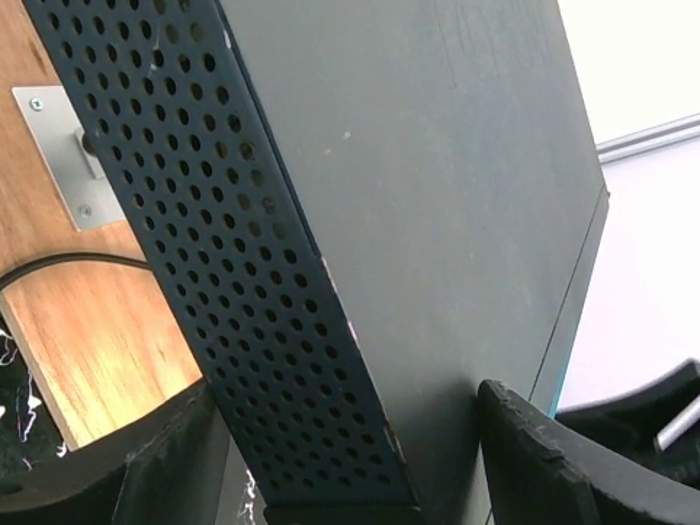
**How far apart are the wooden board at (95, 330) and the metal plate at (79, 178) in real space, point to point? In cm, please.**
approximately 10.8 cm

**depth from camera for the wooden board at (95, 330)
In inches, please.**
approximately 15.3 in

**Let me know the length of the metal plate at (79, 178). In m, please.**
approximately 0.099 m

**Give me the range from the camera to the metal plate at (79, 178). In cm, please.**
approximately 39.6 cm

